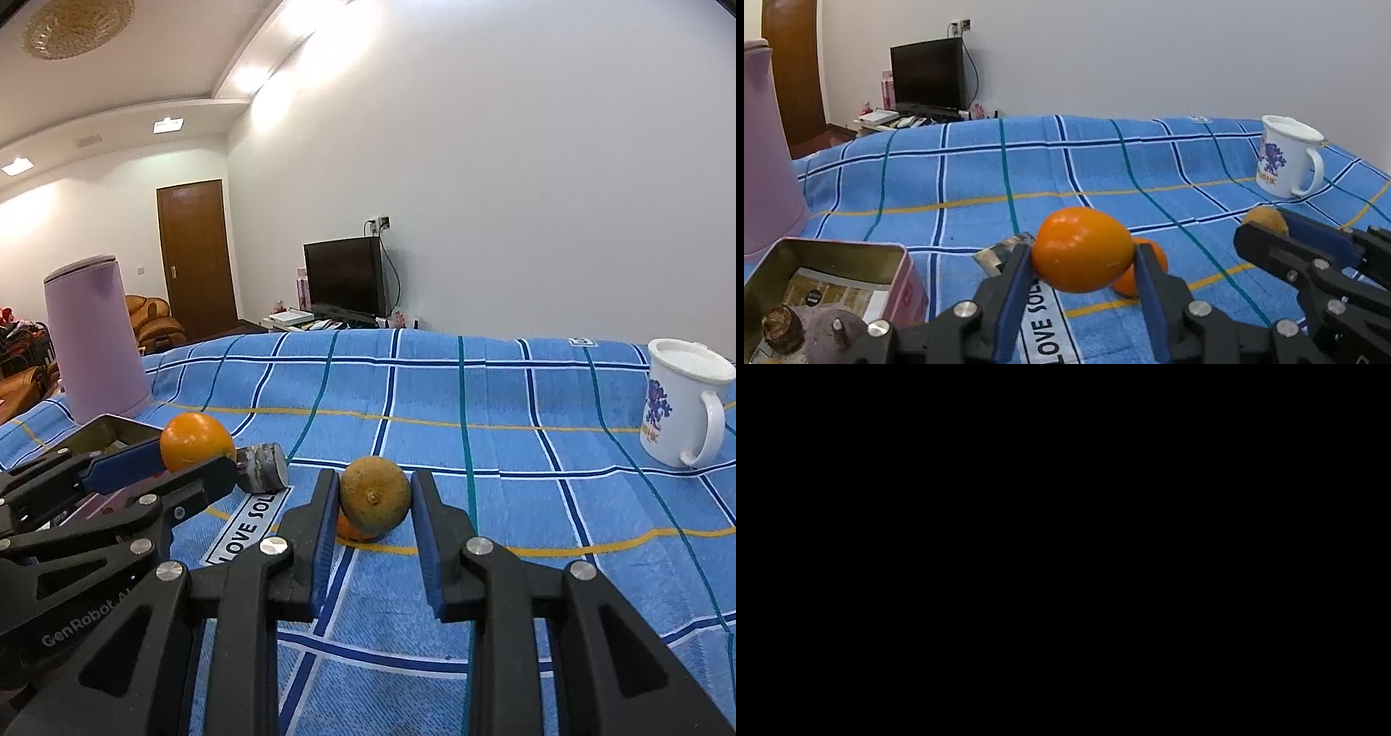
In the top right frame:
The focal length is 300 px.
(1) How much is the width of the bright orange fruit seen at (1083, 249)?
Solution: 0.036 meters.
(2) Can you tell me whether the blue checked cloth seen at (974, 179) or the bright orange fruit seen at (1083, 249) is closer to the camera?
Solution: The bright orange fruit.
